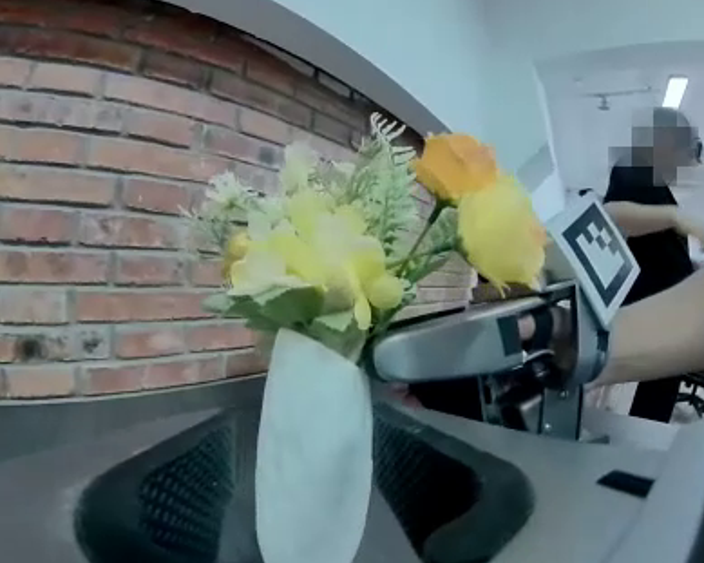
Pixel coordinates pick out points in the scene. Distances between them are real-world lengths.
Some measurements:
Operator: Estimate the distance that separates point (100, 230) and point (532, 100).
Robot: 65.8 in or so.
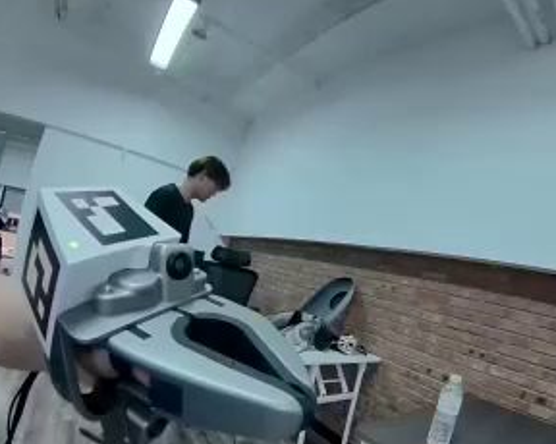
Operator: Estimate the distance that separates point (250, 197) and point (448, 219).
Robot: 101.1 in or so.
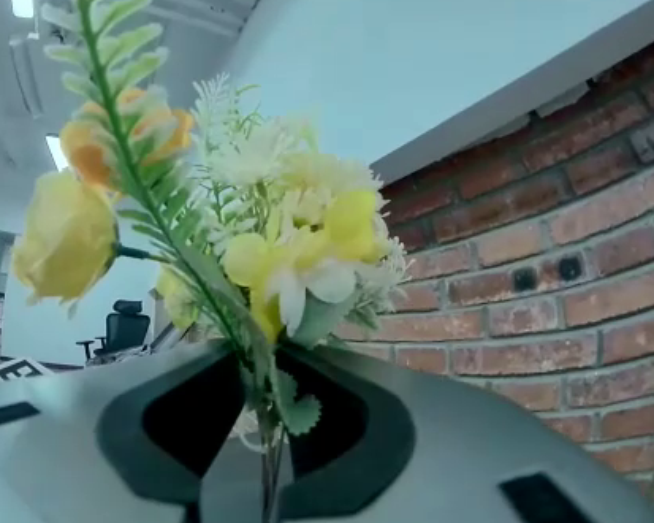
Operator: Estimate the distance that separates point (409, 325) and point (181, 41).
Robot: 79.7 in or so.
